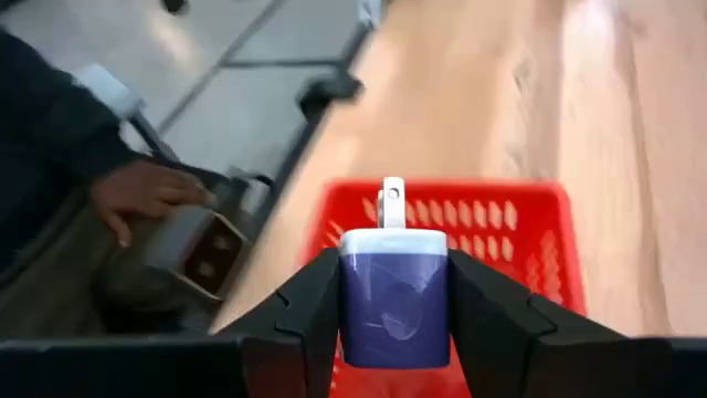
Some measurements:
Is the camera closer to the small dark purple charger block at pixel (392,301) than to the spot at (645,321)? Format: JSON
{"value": true}
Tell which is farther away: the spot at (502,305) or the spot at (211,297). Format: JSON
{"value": "spot at (211,297)"}
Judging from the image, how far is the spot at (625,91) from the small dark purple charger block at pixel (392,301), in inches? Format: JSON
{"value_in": 9.8}
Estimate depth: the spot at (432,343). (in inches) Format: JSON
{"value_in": 3.5}
